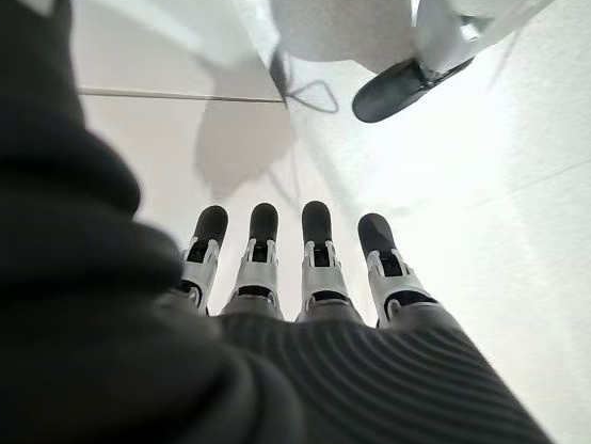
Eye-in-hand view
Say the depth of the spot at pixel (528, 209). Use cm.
About 49.6 cm
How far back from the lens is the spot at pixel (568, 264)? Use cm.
About 50.8 cm
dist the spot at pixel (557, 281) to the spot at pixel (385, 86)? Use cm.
About 38.9 cm
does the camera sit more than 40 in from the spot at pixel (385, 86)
No
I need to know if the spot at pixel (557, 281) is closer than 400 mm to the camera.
No
